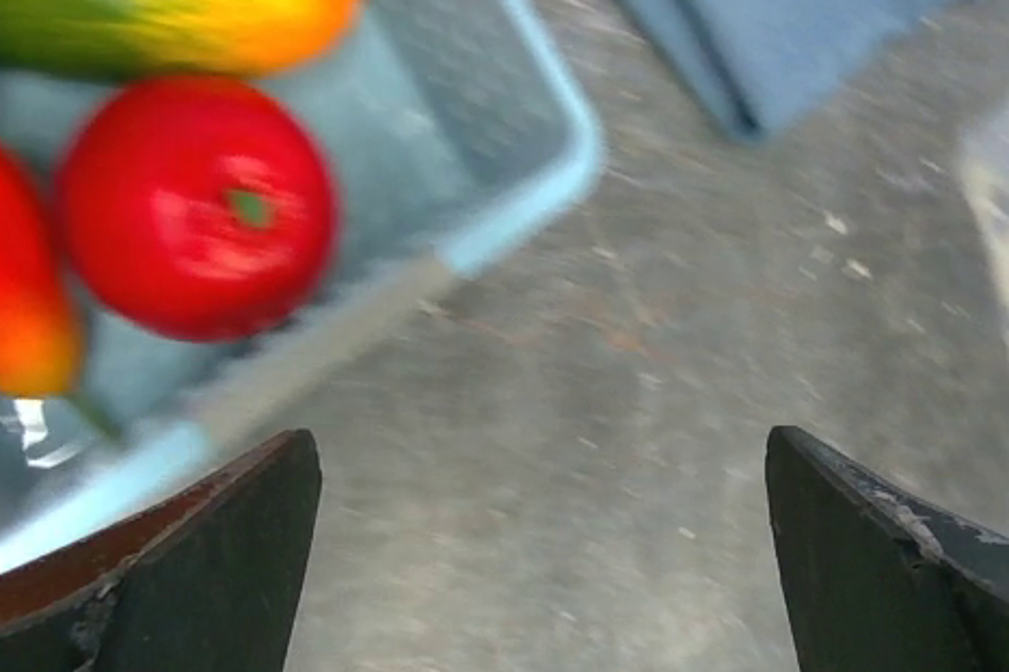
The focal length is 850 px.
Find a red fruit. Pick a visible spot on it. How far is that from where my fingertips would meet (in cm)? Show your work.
Where the fingertips would meet: at (537, 447), depth ≈ 14.9 cm
Red fruit: at (199, 214), depth ≈ 22.2 cm
Forward = object depth - fingertip depth = 22.2 - 14.9 = 7.3 cm
Right of the fingertips ≈ -9.0 cm
Down from the fingertips ≈ -5.2 cm
Total distance = √(forward² + right² + down²) = √(7.3² + (-9.0)² + (-5.2)²) = 12.7 cm
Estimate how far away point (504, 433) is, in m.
0.331
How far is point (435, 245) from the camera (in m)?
0.239
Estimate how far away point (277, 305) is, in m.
0.244
